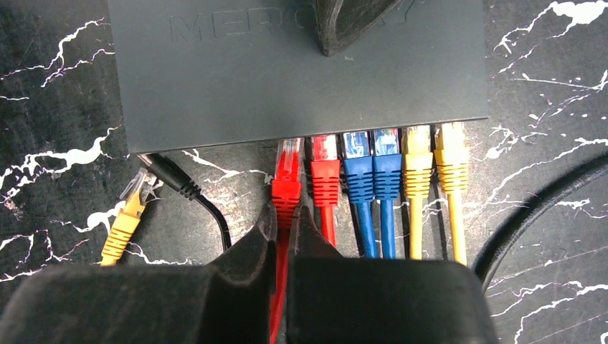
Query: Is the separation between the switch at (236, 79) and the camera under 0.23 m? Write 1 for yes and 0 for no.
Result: 1
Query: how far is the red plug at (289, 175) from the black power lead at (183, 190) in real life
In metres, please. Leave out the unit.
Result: 0.056
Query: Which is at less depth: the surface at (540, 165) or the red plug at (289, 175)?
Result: red plug at (289, 175)
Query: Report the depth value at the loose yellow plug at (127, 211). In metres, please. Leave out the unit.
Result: 0.152
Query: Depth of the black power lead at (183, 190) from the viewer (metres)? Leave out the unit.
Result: 0.154
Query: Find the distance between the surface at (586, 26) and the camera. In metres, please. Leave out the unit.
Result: 0.160
